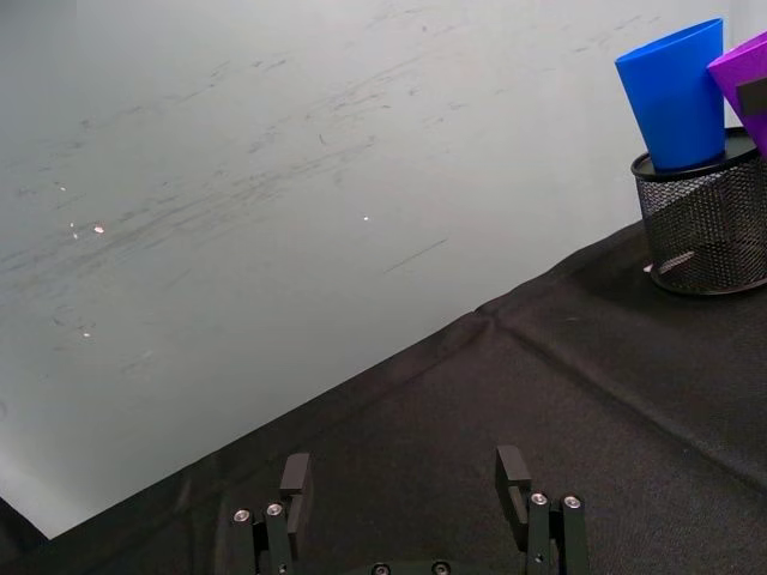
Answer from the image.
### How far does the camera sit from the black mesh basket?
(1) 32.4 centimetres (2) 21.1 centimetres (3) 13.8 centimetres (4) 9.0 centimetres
1

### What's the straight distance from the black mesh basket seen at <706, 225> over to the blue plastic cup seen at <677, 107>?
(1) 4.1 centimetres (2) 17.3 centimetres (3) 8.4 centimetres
3

